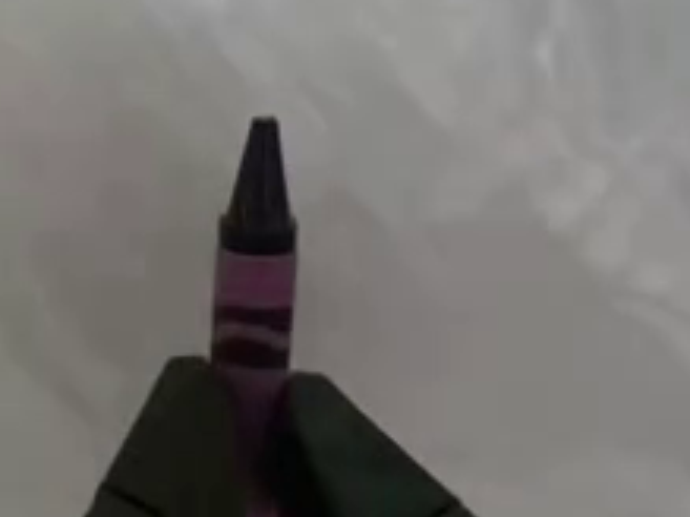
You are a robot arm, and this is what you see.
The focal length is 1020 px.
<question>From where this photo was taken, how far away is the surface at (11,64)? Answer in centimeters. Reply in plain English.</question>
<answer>The photo places the surface at (11,64) at a depth of 11 centimetres.</answer>
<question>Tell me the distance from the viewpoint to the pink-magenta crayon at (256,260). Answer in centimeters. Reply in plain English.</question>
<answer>From the viewpoint of this photo, the pink-magenta crayon at (256,260) is 11 centimetres away.</answer>
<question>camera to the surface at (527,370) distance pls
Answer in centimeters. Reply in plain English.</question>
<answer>Looking through the camera, the surface at (527,370) is about 13 centimetres away.</answer>
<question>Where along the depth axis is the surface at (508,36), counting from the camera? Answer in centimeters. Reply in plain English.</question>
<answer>In this image, the depth of the surface at (508,36) is roughly 13 centimetres.</answer>
